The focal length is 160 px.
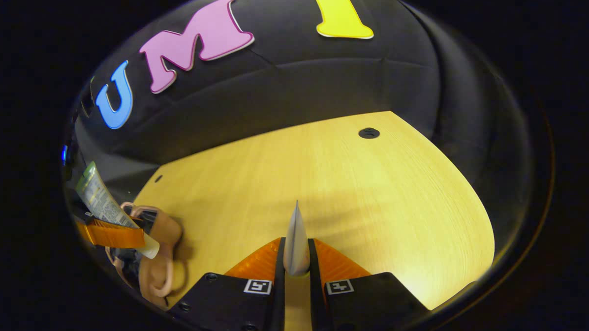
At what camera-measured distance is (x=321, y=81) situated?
351 mm

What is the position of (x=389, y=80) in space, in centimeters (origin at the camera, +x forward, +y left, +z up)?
(33.3, -27.4, 28.4)

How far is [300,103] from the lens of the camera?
1.333ft

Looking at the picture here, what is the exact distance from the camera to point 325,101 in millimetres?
402

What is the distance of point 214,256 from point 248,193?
151 mm

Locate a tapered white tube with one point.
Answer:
(296, 241)

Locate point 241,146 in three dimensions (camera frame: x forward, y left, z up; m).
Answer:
(0.474, 0.167, 0.070)

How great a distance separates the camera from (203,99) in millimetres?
358

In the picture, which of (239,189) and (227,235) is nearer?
(227,235)

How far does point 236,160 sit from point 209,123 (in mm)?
178

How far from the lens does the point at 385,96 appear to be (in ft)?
1.23

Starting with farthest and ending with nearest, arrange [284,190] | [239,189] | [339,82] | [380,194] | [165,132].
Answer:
[165,132] > [339,82] > [239,189] > [284,190] > [380,194]

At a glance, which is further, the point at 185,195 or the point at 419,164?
the point at 185,195

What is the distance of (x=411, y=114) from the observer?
41.5 cm

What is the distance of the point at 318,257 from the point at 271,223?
137 millimetres

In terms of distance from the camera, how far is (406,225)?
15.0cm

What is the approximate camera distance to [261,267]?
82mm

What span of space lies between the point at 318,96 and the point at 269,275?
1.427 ft
